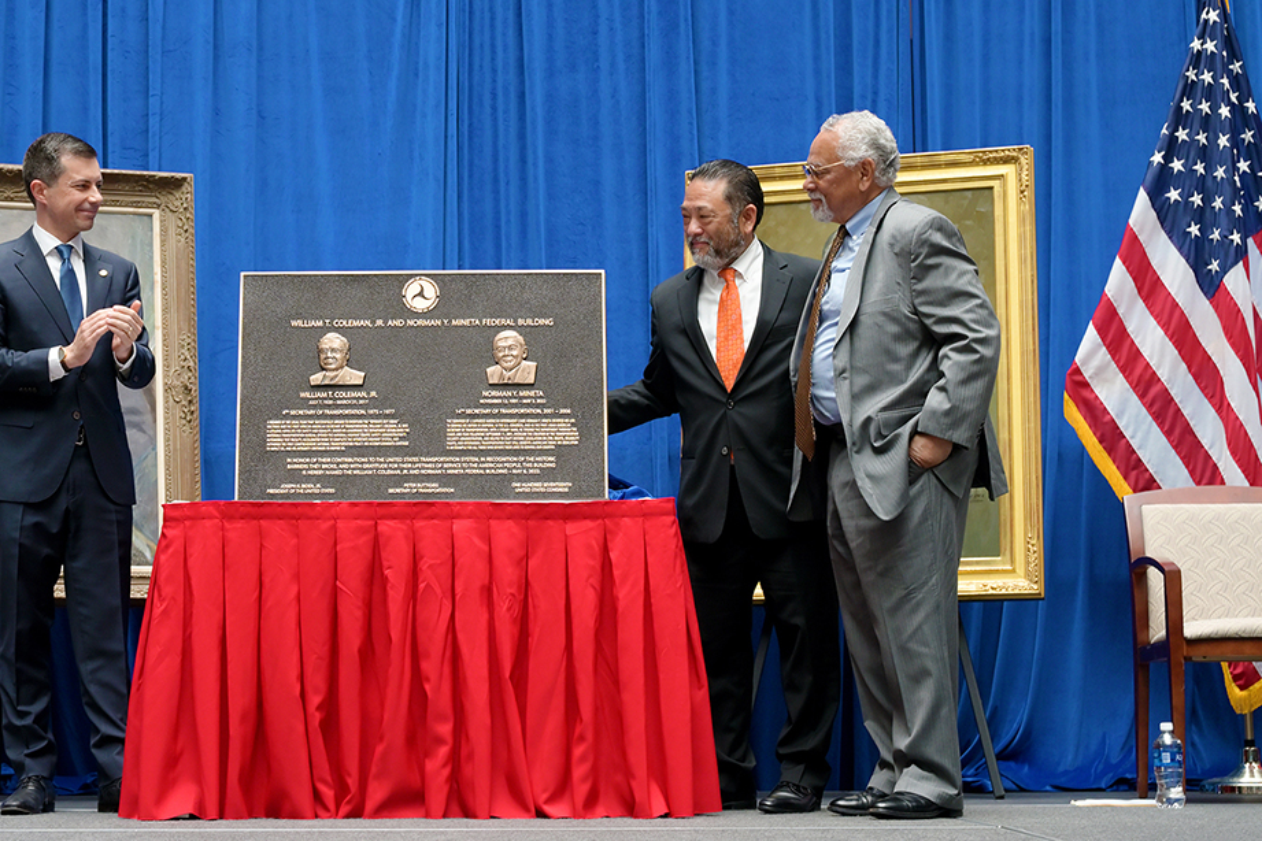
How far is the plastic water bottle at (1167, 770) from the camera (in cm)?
397.2
